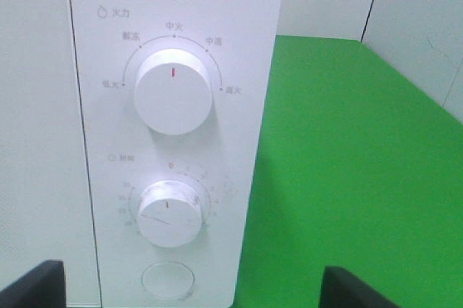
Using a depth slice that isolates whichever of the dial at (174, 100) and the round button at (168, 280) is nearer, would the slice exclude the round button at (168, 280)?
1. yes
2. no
1
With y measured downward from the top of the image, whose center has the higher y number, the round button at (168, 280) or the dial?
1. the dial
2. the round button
2
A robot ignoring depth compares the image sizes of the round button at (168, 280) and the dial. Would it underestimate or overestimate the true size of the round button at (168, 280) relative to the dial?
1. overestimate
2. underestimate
2
